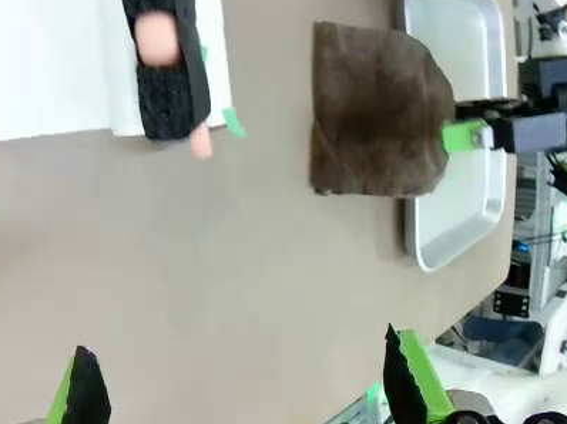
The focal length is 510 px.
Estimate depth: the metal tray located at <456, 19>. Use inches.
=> approx. 25 inches
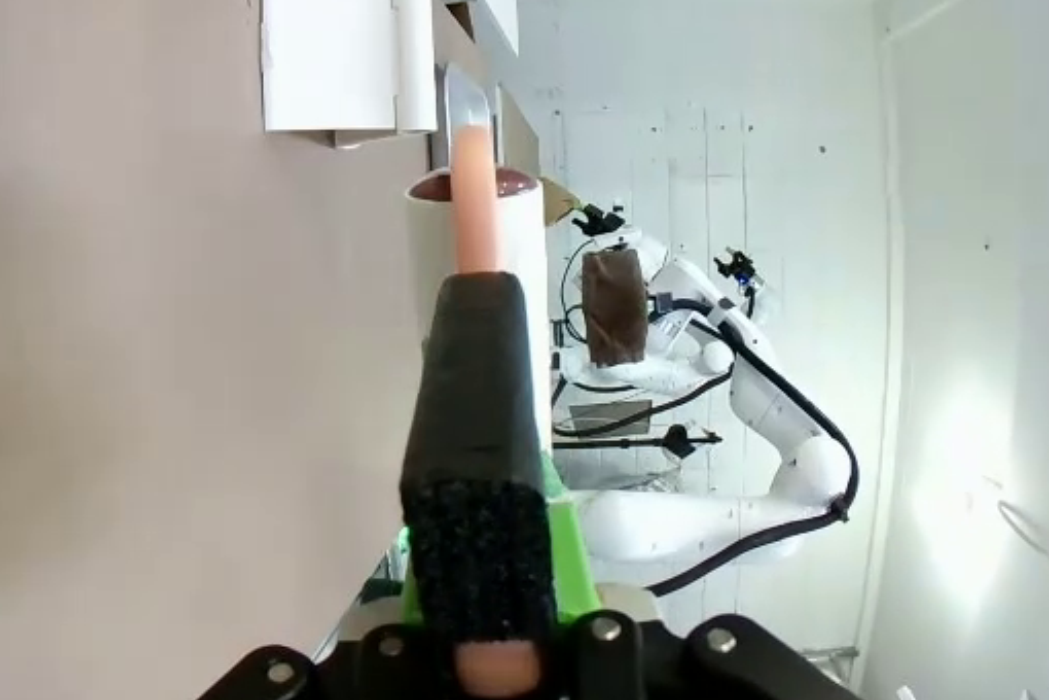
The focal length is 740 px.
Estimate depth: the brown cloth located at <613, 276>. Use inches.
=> approx. 39 inches
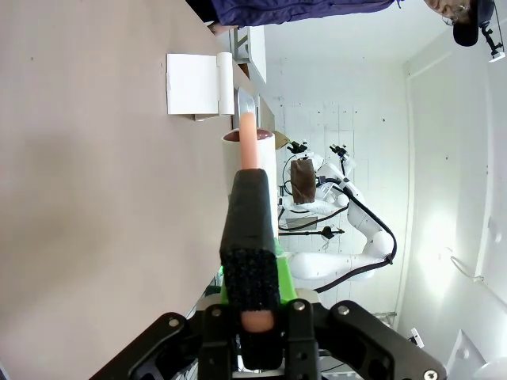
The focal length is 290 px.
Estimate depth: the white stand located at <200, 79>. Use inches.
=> approx. 17 inches
